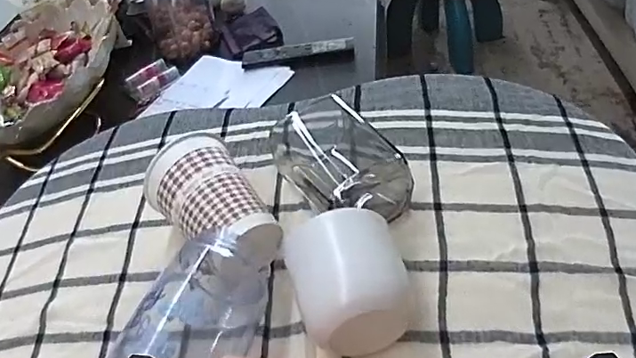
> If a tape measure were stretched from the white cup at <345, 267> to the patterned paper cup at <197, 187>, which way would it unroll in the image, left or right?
left
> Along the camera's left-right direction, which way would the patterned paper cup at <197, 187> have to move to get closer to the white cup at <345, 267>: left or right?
right
